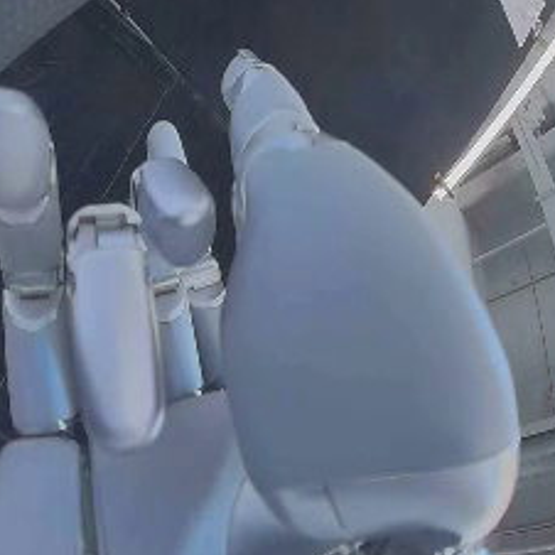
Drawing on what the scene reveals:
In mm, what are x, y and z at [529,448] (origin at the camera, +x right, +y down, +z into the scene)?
(1473, 883, 1617)

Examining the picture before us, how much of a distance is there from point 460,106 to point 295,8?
0.63 m

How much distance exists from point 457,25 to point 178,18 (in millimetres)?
859

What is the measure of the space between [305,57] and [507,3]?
727 millimetres

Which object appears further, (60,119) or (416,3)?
(416,3)

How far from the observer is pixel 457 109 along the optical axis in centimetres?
97.2

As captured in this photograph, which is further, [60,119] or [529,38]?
[529,38]

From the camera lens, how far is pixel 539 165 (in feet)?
6.37

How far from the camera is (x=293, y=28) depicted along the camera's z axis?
80.6 cm

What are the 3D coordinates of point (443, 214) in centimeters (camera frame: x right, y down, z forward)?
(135.3, -36.2, 250.1)

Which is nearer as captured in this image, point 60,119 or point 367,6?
point 60,119

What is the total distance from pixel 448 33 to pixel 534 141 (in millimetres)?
1845

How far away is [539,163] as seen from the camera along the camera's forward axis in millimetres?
1938

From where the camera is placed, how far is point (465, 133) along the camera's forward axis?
1020mm

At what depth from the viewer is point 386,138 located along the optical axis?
3.315 ft

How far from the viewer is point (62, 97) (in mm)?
608

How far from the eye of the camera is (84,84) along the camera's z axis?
0.65 m

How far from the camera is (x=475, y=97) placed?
95.4cm

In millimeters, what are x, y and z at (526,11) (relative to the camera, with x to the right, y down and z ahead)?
(891, -682, 800)

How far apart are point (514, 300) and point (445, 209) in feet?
2.76

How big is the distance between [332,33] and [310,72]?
0.11 metres
